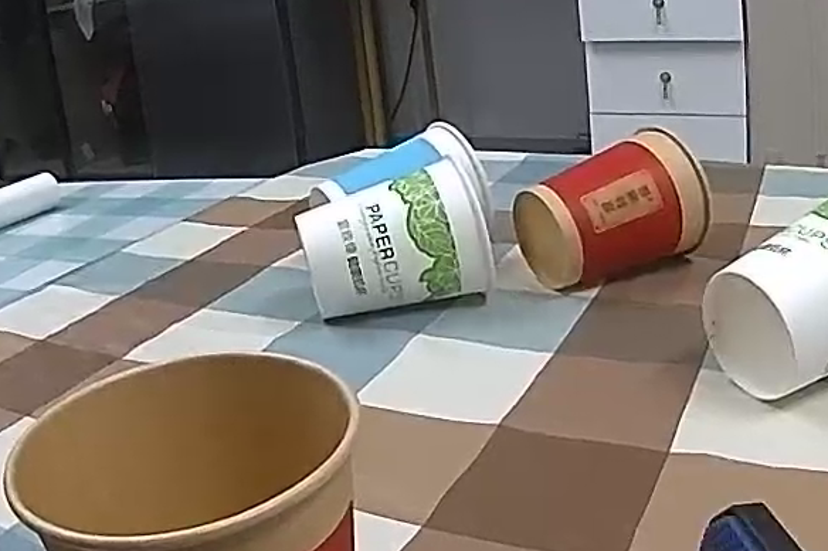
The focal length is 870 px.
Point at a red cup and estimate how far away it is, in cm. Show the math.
Pixel: (634, 206)
Edge pixels: (585, 160), (640, 267)
Size in the image = √((640 - 585)² + (267 - 160)²) = 120 px
True size ≈ 6.1 cm
Depth = focal length × true size / size in the image = 870 × 6.1 / 120 = 44.2 cm
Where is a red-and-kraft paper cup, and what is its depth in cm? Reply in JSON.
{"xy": [185, 493], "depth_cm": 20.7}
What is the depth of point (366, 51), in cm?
228.6
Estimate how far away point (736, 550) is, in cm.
10.0
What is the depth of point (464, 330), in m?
0.403
